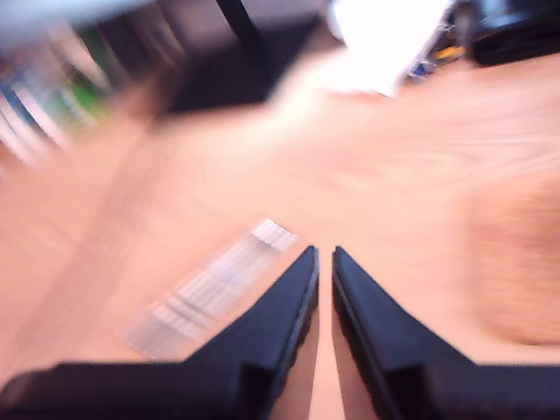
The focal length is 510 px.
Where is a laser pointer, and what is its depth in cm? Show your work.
Pixel: (218, 287)
Edges: (139, 352), (292, 234)
Size in pixels = sqrt((292 - 139)^2 + (352 - 234)^2) = 193 px
True size: about 11.7 cm
Distance = focal length * true size / size in pixels = 510 * 11.7 / 193 = 30.9 cm
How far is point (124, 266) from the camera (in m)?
0.387
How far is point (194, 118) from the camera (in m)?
0.538
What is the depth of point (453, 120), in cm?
35.7
